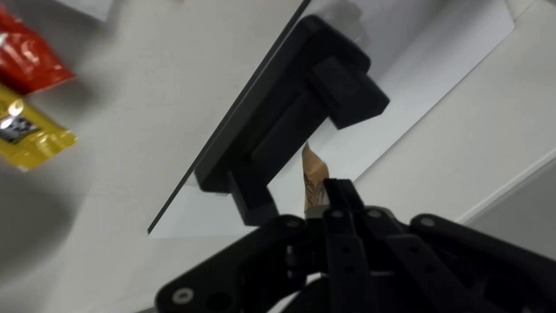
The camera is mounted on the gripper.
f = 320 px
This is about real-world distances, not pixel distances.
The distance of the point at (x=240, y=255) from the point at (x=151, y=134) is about 5 in.
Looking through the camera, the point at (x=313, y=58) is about 7 in away.
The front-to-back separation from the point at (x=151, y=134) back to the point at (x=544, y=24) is 2 in.
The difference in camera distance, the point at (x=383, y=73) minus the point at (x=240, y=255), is 6 in.
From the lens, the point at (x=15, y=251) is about 9 in away.
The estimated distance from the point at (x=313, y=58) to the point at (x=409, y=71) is 4 in.
